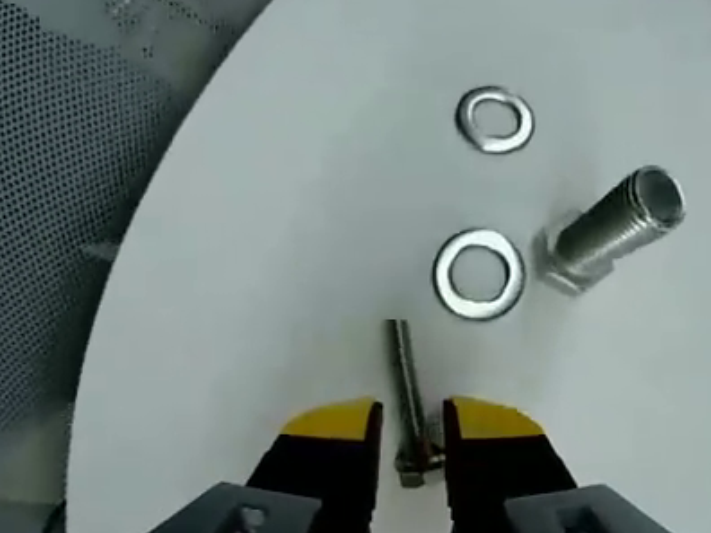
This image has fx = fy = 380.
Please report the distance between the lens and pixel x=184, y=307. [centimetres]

~15.8 centimetres

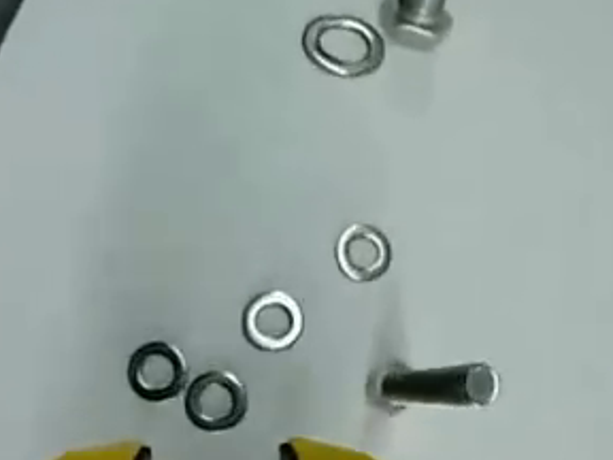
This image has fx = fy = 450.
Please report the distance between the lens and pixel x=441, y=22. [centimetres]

~18.2 centimetres

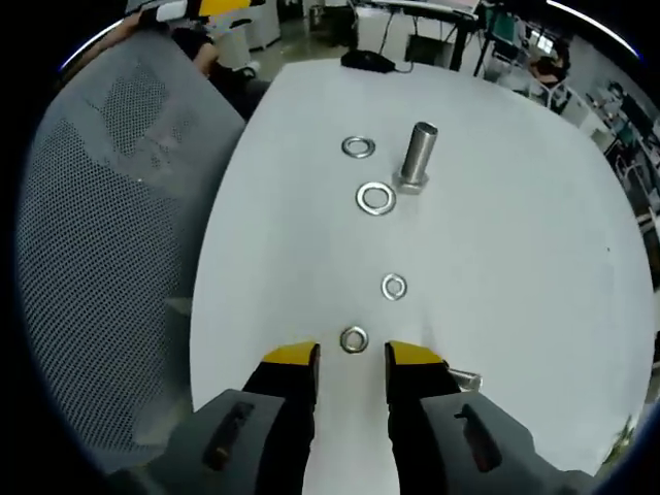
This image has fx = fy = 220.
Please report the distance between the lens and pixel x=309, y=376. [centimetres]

~8.1 centimetres

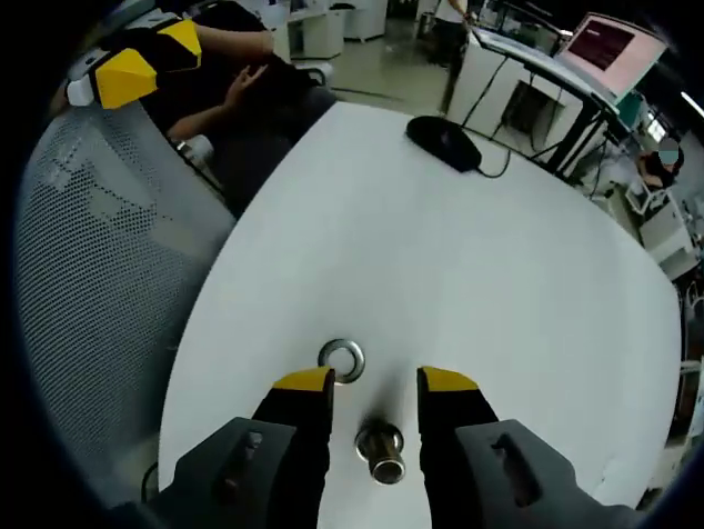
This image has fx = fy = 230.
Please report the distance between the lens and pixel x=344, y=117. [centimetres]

~30.8 centimetres

